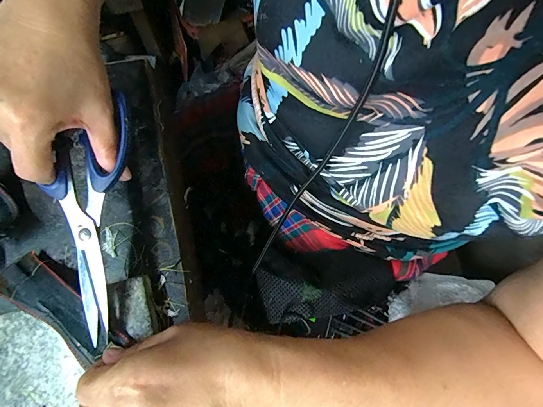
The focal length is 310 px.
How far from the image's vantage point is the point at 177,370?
0.172m

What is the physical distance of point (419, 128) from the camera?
0.200 meters

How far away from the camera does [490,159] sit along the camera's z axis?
0.540 ft

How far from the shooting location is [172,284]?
0.260 meters

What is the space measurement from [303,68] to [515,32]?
13.0 cm

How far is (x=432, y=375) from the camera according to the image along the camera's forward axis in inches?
8.10

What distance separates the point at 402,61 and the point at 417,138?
0.154 feet

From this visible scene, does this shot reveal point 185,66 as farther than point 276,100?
Yes

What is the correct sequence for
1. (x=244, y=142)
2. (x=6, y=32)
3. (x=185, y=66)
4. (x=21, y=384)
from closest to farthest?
(x=6, y=32), (x=21, y=384), (x=244, y=142), (x=185, y=66)

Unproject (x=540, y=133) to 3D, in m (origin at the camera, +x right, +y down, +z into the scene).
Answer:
(0.116, -0.031, 0.145)

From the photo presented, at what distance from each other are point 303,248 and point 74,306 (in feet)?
0.846

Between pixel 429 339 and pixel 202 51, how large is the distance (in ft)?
2.868

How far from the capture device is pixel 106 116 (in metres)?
0.208

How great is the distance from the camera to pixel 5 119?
0.167m

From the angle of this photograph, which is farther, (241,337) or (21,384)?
(21,384)

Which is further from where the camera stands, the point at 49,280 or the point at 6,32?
the point at 49,280

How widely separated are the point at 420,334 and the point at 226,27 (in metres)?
0.886

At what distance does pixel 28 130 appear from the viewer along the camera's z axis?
17.2 cm

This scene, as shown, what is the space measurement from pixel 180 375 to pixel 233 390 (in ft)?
0.106

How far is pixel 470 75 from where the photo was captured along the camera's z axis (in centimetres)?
16.2

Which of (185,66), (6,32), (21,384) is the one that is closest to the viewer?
(6,32)

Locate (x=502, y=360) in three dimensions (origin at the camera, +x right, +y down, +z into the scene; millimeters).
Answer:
(148, 101, 213)

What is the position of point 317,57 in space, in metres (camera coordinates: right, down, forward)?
(0.032, -0.107, 0.229)
